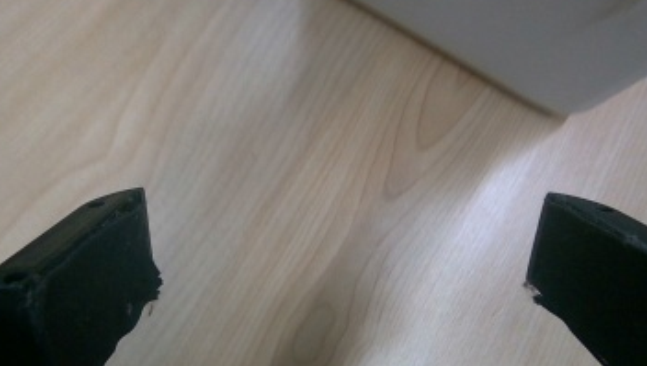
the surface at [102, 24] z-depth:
19.3 cm.
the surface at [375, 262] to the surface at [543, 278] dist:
8.4 cm.
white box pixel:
[522, 28]
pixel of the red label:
No red label visible.
